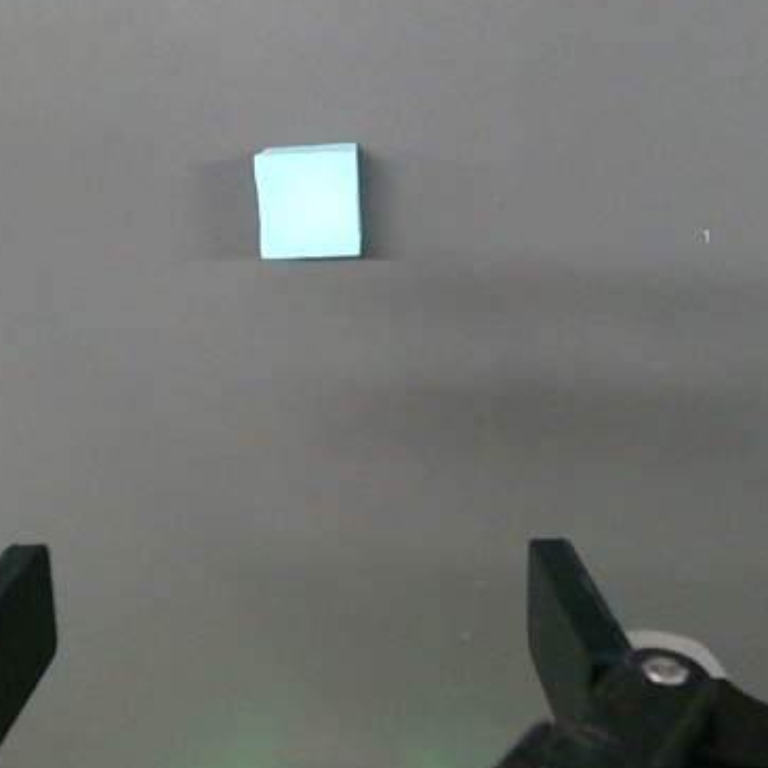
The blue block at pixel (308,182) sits 36 cm from the gripper's fingertips.
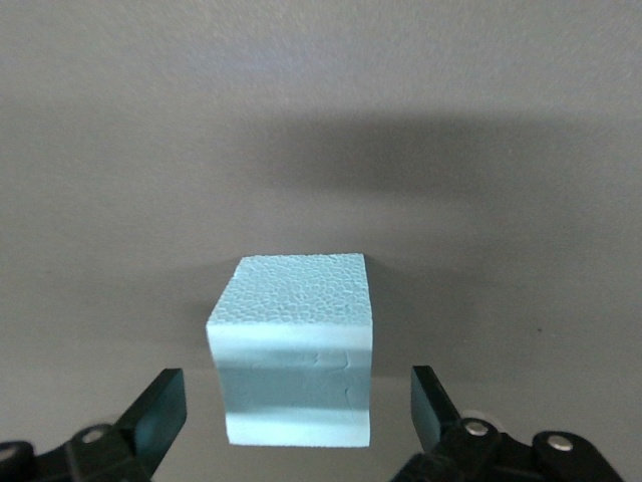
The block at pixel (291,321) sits 5 cm from the gripper's fingertips.
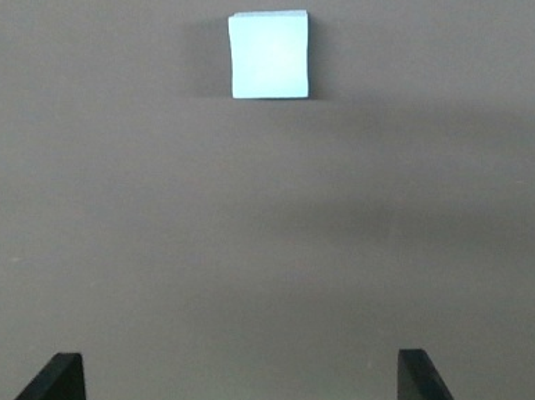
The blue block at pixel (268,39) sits 32 cm from the gripper's fingertips.
